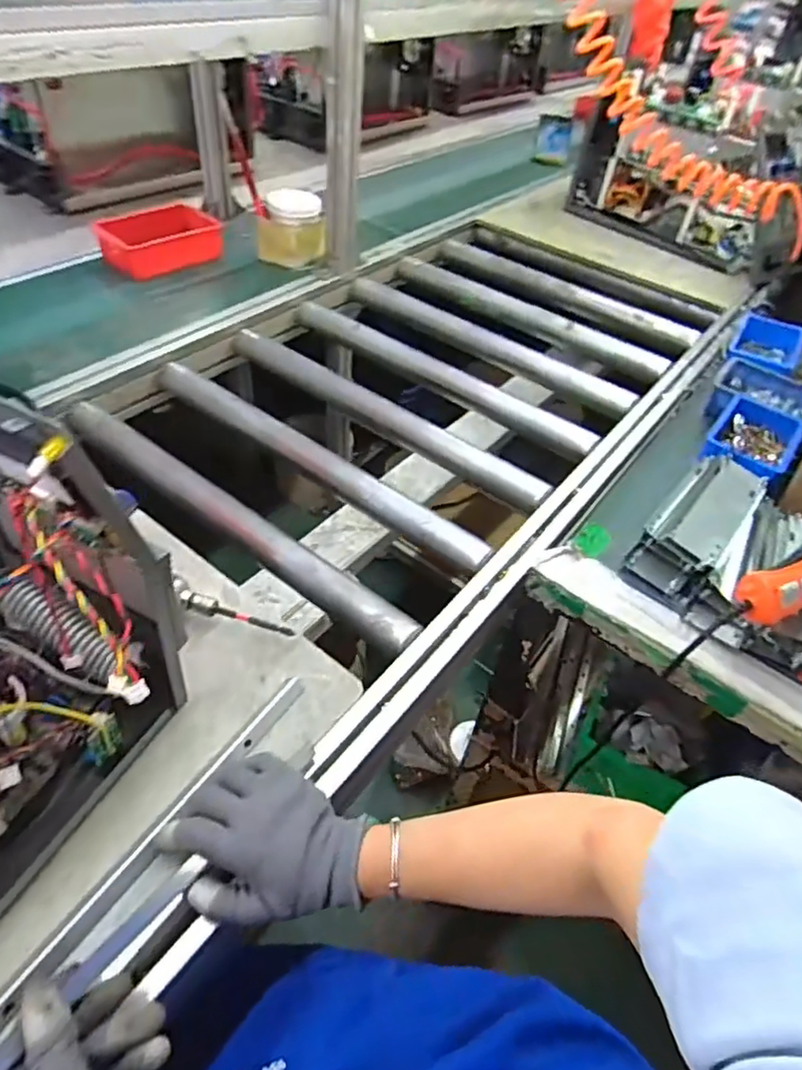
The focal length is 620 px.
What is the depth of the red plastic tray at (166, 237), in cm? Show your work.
Opposite edges: (100, 253), (222, 225)
Physical span ≈ 22.9 cm
Span in pixels = √((222 - 100)² + (253 - 225)²) = 125 px
Distance from the camera = focal length · physical span / span in pixels = 620 · 22.9 / 125 = 113.6 cm
